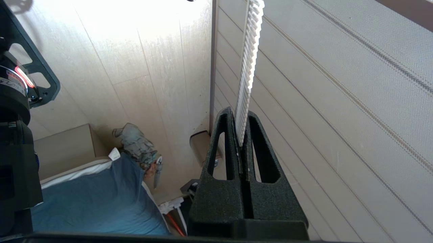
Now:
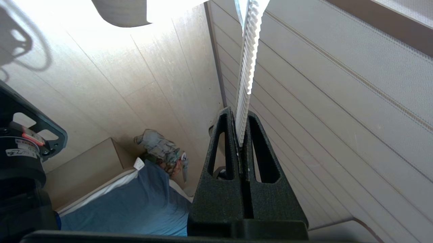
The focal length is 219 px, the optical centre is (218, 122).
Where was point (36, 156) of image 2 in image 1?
[25, 94]
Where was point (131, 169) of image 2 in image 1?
[105, 159]
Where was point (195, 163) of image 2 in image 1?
[169, 169]
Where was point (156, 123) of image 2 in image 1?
[139, 119]
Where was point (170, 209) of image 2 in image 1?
[138, 209]
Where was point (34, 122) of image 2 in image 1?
[30, 60]
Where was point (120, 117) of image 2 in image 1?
[104, 104]
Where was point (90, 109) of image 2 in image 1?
[75, 88]
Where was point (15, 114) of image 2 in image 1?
[13, 44]
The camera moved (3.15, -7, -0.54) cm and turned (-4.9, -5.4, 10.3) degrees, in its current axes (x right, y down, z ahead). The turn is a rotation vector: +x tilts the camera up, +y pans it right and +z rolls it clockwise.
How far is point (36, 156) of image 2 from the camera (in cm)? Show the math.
In image 1: (25, 94)
Lens distortion: small
With the camera's turn undone = (25, 94) rotated by (4.9, 5.4, -10.3) degrees = (54, 109)
Shift in y = 109 - 156 = -47 px
Pixels from centre = 109 - 122 = -13 px
Depth = (focal length · move down - pixels from centre · move ahead) / shift = (219 · (-7) - (-13) · (-0.54)) / (-47) = (-1533 - 7.02) / (-47) = -1540.02 / (-47) = 32.8 cm
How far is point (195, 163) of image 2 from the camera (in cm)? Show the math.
In image 1: (169, 169)
Lens distortion: small
With the camera's turn undone = (169, 169) rotated by (4.9, 5.4, -10.3) degrees = (198, 155)
Shift in y = 155 - 163 = -8 px, too small to triangulate
Depth ≈ 203.6 cm
